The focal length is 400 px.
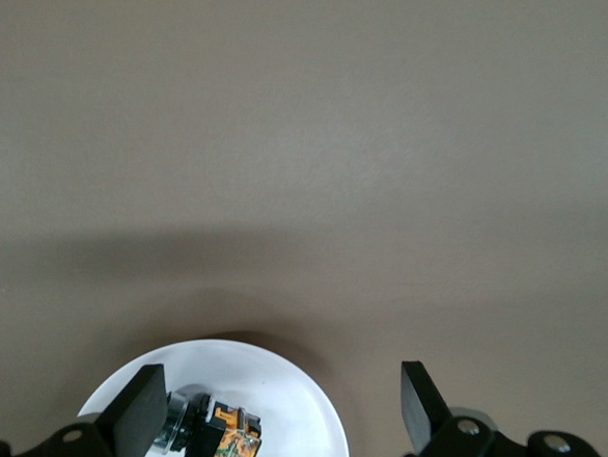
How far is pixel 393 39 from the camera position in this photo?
0.269 meters

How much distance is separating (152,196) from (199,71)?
8.7cm

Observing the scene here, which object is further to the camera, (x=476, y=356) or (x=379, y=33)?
(x=476, y=356)

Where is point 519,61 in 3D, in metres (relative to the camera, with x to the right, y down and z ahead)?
(0.152, -0.118, 0.278)

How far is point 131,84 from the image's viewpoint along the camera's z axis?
10.05 inches

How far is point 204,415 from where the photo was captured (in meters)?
0.248

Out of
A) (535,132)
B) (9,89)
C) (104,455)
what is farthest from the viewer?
(535,132)

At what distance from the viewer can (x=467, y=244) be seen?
0.284 metres

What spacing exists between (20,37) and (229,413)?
0.272 metres

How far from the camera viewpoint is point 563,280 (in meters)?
0.293

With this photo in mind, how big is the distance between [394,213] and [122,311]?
0.635ft

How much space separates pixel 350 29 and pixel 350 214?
124 mm

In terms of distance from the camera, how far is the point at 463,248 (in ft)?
0.931

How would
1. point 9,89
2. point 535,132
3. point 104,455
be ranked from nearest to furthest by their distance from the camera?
1. point 104,455
2. point 9,89
3. point 535,132

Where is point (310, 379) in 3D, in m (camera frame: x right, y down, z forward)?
(0.004, 0.098, 0.262)

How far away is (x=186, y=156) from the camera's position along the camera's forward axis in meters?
0.262

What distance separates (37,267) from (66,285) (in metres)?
0.021

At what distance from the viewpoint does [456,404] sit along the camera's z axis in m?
0.292

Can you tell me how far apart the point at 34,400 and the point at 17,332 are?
0.046 m

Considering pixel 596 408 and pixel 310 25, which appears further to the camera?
pixel 596 408

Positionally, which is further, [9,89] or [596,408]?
[596,408]

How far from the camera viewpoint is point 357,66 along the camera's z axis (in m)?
0.268

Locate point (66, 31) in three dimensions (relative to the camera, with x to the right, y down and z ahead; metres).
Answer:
(-0.148, -0.123, 0.249)
